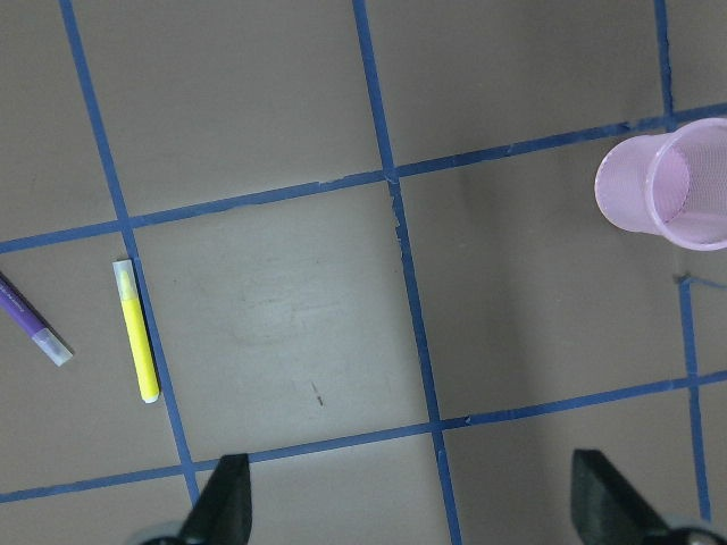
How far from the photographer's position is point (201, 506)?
0.117m

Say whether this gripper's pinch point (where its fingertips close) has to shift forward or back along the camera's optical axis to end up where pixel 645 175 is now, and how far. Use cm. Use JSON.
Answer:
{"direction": "forward", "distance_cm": 20.1}

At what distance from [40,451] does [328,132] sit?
1.349 feet

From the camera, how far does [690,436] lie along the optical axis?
496mm

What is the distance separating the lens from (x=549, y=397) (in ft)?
1.611

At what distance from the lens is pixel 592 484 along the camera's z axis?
13.1cm

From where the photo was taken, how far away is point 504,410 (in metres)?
0.494

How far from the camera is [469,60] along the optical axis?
1.446 feet

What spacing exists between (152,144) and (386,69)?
0.211 m

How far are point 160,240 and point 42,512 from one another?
11.93 inches

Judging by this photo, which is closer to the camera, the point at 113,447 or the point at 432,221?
the point at 432,221

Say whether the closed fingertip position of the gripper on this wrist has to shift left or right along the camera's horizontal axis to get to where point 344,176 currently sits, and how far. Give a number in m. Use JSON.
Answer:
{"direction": "left", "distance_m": 0.031}

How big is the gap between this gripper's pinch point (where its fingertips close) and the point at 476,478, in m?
0.384

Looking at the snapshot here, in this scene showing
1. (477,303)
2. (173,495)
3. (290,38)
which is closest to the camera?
(290,38)

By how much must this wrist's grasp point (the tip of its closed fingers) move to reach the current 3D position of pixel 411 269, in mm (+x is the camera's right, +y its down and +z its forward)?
(28, -62, 312)

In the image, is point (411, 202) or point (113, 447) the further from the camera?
point (113, 447)

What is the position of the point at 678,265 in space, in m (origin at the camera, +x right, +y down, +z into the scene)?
(0.277, -0.008, 0.467)

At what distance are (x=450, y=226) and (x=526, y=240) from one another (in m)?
0.069

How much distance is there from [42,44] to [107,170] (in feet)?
0.378

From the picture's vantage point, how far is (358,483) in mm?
508

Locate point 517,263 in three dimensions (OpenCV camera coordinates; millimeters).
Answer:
(134, -10, 470)

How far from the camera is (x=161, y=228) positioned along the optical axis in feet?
1.537

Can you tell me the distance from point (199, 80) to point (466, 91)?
8.90 inches

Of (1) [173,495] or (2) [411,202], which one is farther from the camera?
(1) [173,495]

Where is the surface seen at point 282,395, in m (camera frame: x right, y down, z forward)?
(-0.079, 0.114, 0.494)

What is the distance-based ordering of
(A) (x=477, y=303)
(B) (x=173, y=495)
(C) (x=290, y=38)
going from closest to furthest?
(C) (x=290, y=38) < (A) (x=477, y=303) < (B) (x=173, y=495)

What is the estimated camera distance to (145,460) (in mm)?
507
